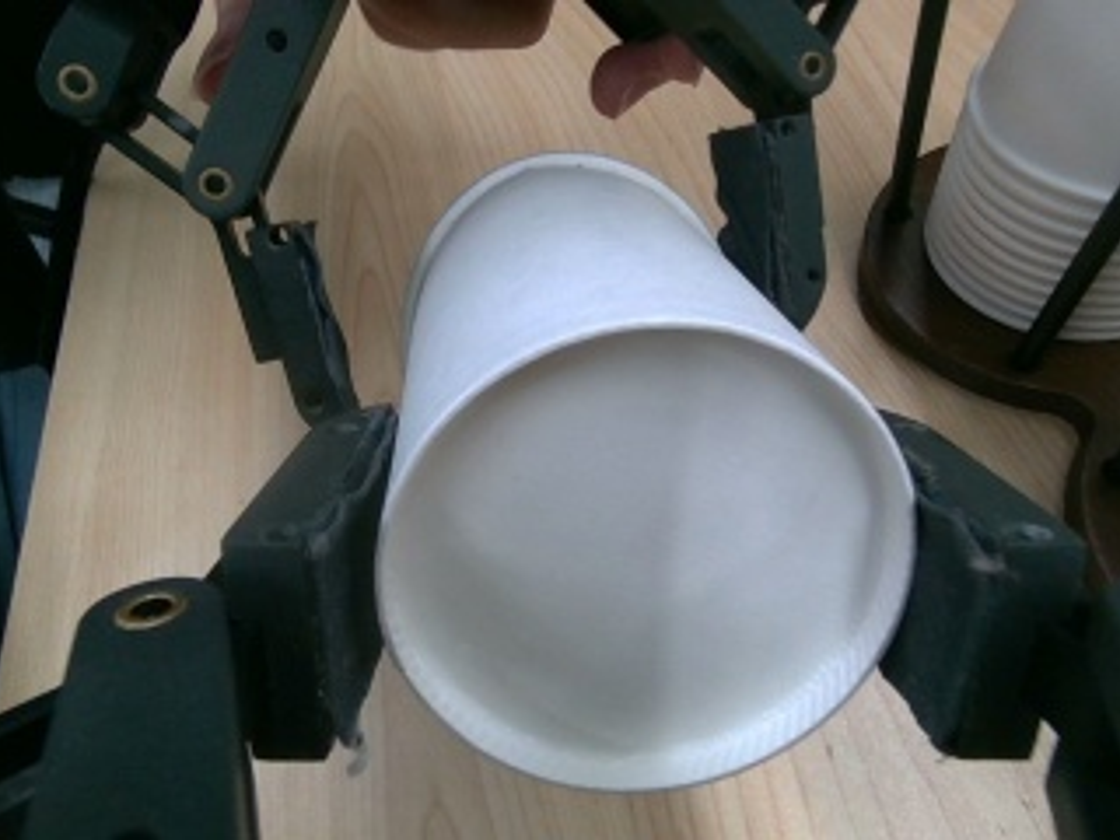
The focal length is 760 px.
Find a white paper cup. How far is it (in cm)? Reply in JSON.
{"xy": [649, 544], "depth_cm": 7.5}
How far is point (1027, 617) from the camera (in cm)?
6.8
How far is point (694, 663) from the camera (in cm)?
7.9
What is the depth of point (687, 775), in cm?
7.8
